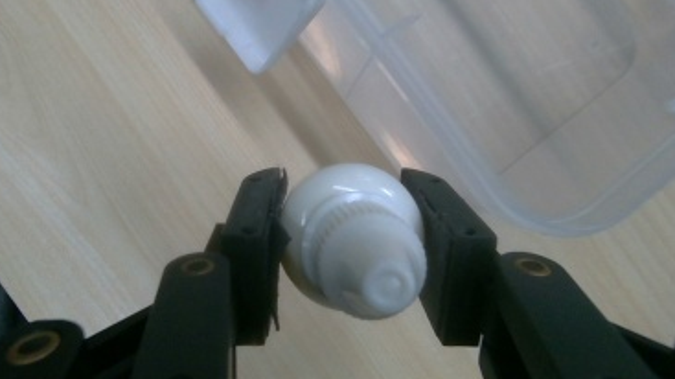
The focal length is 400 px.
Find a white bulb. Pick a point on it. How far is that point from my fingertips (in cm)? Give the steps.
Where the fingertips would meet: at (334, 203), depth ≈ 11.2 cm
White bulb: at (354, 232), depth ≈ 7.3 cm
Ahead = object depth − fingertip depth = 7.3 − 11.2 = -3.9 cm
Right of the fingertips ≈ 0.1 cm
Down from the fingertips ≈ 0.3 cm
Distance = √(ahead² + right² + down²) = √((-3.9)² + 0.1² + 0.3²) = 3.9 cm
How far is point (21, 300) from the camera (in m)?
0.217
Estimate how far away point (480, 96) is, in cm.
23.7
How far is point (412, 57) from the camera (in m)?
0.235
